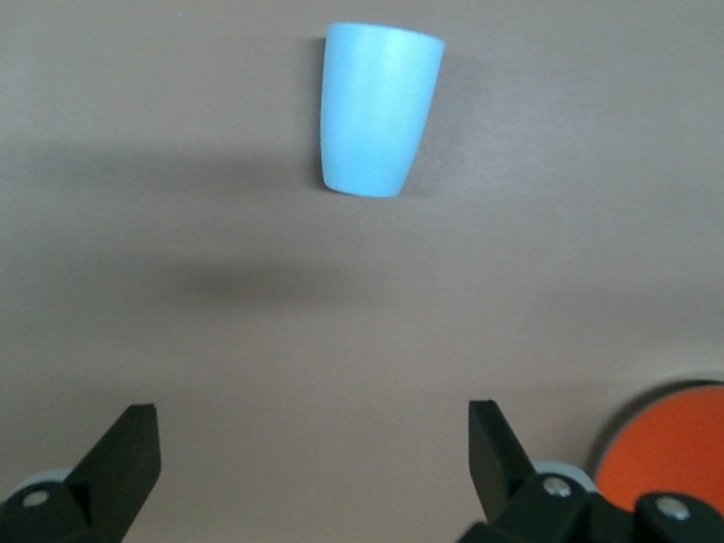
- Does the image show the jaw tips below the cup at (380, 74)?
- yes
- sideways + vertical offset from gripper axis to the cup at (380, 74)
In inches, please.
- 1.2 inches to the right, 5.0 inches up
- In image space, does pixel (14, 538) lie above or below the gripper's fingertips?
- below
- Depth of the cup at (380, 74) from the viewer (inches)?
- 12.4 inches
